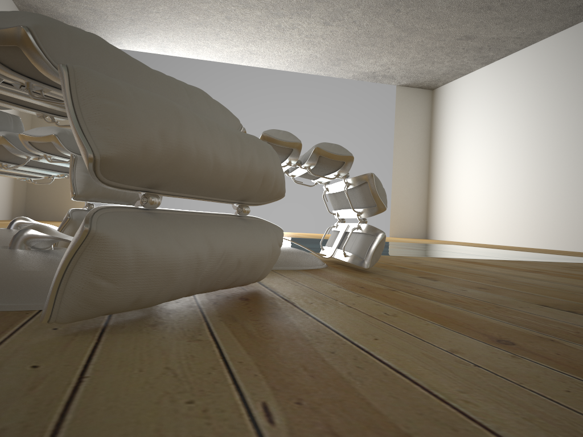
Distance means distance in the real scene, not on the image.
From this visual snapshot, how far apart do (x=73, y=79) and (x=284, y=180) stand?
1.71ft

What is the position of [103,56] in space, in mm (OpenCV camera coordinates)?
(-259, -203, 695)

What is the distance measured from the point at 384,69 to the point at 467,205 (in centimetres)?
230

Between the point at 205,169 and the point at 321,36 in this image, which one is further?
the point at 321,36

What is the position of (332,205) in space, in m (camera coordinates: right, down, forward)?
(0.16, 0.01, 1.96)

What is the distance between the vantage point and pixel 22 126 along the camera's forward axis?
2.05 meters

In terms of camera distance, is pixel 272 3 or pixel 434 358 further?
pixel 272 3

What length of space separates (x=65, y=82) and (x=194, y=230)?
0.27m

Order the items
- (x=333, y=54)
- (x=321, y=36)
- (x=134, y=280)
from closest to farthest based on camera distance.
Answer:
(x=134, y=280)
(x=321, y=36)
(x=333, y=54)

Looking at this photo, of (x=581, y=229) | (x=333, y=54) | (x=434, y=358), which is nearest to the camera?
(x=434, y=358)

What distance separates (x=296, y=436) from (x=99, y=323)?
0.39 m

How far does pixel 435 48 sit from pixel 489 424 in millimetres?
6601

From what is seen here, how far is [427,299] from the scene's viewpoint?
101 cm

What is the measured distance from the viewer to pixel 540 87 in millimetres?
5922

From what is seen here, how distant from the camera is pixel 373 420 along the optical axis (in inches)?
14.1

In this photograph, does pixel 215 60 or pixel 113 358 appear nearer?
pixel 113 358

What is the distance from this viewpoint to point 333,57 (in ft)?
22.8

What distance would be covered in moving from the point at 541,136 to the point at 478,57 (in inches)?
57.1

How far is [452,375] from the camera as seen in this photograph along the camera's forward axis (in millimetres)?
479

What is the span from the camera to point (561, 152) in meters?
5.56

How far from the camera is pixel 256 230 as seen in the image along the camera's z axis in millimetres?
921

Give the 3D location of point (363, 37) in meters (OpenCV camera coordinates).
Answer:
(0.88, -2.03, 6.15)

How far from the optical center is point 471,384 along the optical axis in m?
0.45
